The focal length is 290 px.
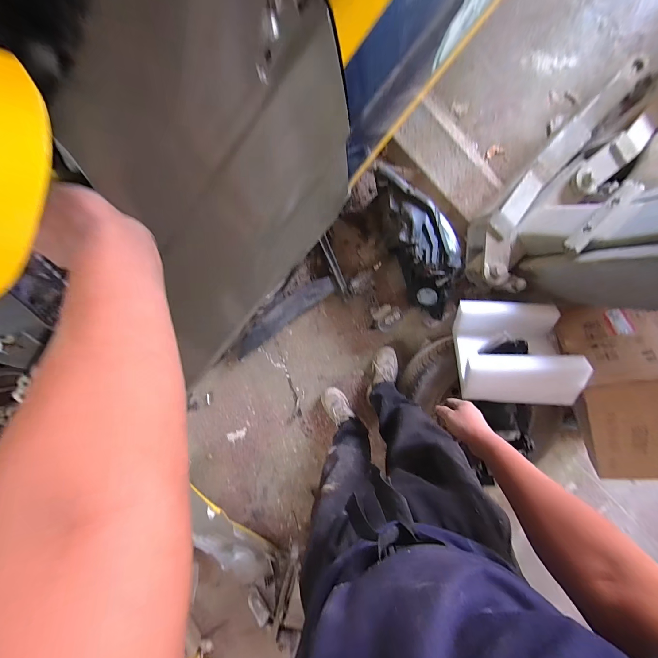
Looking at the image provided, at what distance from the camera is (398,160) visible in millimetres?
1136

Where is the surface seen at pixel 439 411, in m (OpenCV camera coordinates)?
(0.242, 0.180, 0.631)

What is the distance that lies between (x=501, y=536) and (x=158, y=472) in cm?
57.8

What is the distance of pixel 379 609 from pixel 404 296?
1058 millimetres

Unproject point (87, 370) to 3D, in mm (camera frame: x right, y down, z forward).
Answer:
(-157, 27, 187)

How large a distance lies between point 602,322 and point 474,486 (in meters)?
0.651

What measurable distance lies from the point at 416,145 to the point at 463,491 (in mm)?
1168

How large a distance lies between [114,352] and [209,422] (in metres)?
1.265

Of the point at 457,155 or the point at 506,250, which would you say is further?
the point at 457,155

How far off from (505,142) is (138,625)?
5.238 feet

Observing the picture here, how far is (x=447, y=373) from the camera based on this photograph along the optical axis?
1.089 metres

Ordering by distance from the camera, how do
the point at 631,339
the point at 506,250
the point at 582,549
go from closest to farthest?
1. the point at 582,549
2. the point at 631,339
3. the point at 506,250

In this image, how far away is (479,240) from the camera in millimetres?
1030

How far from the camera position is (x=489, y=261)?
100.2 centimetres

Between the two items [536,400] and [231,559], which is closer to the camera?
[536,400]

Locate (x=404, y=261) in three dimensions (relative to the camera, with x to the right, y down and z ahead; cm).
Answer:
(30.3, -27.0, 115.9)

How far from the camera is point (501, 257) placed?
0.996 m

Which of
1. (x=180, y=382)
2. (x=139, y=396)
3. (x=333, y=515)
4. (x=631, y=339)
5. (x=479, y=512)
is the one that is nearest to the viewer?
(x=139, y=396)

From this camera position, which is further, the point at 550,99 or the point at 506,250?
the point at 550,99

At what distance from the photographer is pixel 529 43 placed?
111.9cm

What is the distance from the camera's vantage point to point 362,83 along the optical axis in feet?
2.113

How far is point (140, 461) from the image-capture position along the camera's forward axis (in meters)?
0.167

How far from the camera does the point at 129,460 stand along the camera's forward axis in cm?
16.4
